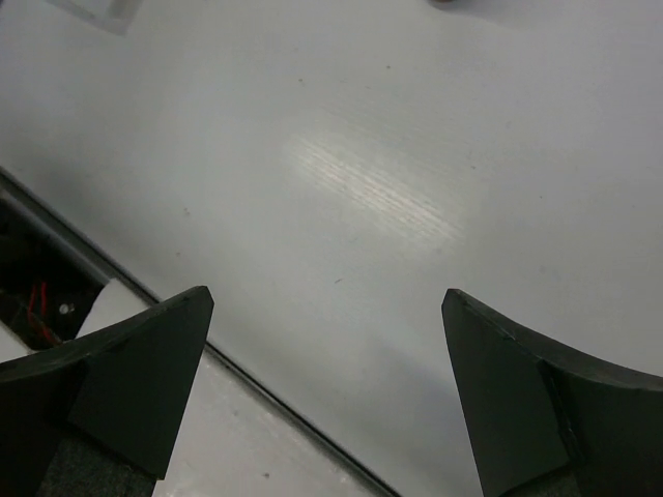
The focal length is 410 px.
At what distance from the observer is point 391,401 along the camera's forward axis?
30.7cm

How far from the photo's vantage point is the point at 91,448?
8.1cm

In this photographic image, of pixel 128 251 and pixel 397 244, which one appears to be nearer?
pixel 397 244

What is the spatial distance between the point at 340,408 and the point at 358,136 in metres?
0.219

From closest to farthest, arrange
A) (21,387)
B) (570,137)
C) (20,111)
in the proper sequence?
(21,387)
(570,137)
(20,111)

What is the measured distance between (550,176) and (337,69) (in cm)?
19.2

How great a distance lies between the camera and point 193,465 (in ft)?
1.153

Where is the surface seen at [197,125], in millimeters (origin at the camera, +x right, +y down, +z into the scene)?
(-138, -115, 388)

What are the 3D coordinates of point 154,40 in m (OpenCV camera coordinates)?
(-0.192, -0.212, 0.415)

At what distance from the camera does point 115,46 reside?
1.420ft

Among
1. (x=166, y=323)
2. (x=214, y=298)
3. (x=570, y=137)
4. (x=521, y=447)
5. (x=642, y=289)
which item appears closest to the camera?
(x=521, y=447)

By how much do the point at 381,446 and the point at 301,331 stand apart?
0.107 metres

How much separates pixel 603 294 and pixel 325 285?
0.198m

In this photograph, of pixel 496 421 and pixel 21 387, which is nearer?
pixel 21 387

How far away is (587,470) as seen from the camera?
0.065 meters

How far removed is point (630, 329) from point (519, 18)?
236 millimetres

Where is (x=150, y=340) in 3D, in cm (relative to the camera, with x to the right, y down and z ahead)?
(-4.9, 2.5, 10.5)

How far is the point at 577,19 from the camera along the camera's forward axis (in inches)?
11.43

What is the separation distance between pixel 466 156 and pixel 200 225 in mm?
241

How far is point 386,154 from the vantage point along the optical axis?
326 mm

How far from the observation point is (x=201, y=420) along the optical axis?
35.2 centimetres

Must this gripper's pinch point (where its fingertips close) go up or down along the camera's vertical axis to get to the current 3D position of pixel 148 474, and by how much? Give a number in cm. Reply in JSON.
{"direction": "down", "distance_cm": 4.1}

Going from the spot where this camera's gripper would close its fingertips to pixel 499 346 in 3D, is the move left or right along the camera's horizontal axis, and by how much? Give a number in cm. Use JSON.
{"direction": "right", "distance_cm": 4.4}

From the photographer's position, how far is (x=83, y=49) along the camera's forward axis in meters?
0.448

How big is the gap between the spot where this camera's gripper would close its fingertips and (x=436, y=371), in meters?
0.183

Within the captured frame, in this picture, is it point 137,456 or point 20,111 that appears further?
point 20,111

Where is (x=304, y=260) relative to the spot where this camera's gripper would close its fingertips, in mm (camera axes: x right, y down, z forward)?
(-25, -7, 191)
